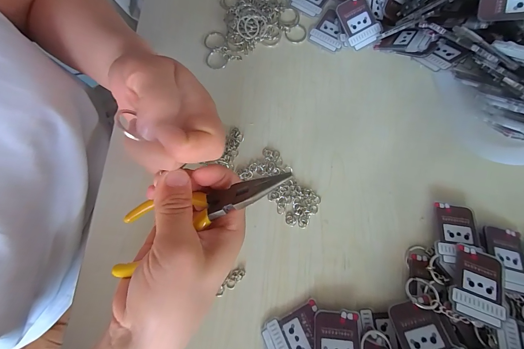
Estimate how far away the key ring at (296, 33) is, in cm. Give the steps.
Edge pixels: (284, 33), (306, 33)
Actual size ≈ 2.6 cm
Size in the image = 306 − 284 = 22 px
Focal length ≈ 270 px
Distance = focal length × actual size ÷ size in the image = 270 × 2.6 ÷ 22 = 31.9 cm
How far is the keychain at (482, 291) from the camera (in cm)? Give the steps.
Edge pixels: (474, 248), (474, 319)
Actual size ≈ 5.8 cm
Size in the image = 319 − 248 = 71 px
Distance = focal length × actual size ÷ size in the image = 270 × 5.8 ÷ 71 = 22.1 cm
